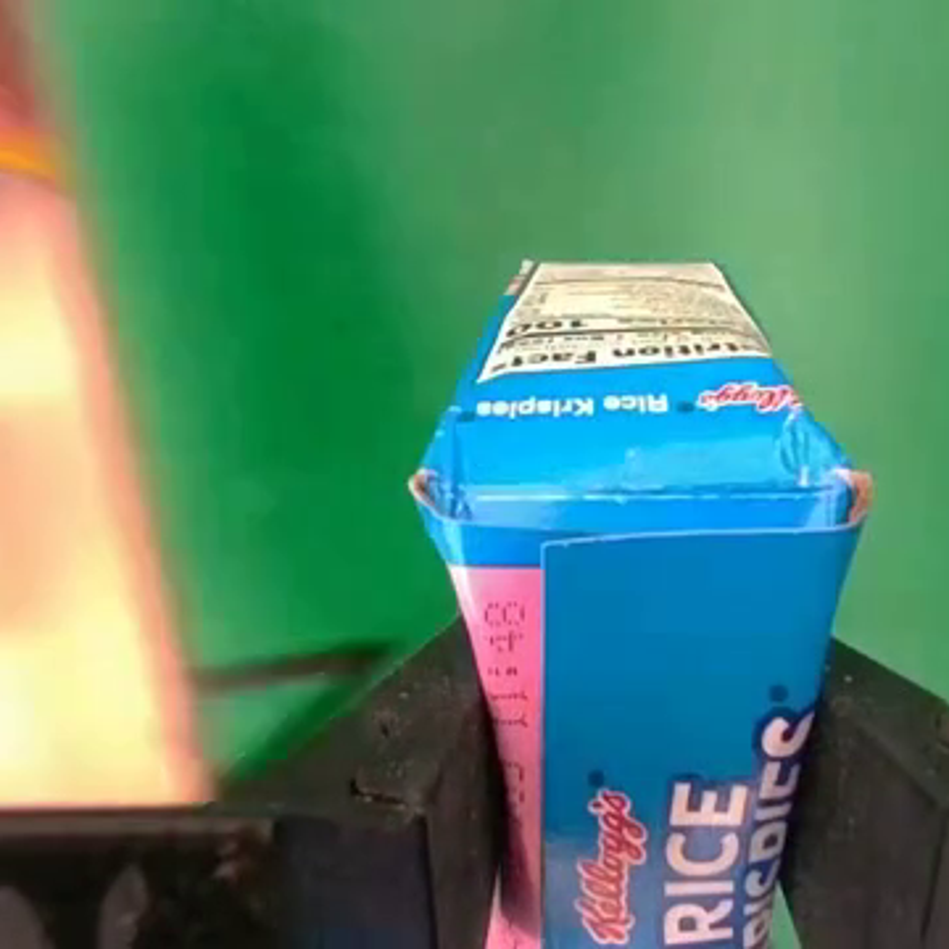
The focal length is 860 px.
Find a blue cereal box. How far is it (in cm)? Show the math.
Pixel: (641, 491)
Opposite edges: (462, 606), (834, 606)
Apparent size = 834 - 462 = 372 px
Physical size: about 3.1 cm
Distance = focal length * physical size / apparent size = 860 * 3.1 / 372 = 7.2 cm
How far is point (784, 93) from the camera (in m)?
0.308
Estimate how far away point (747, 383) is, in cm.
7.7
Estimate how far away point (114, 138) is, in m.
0.353
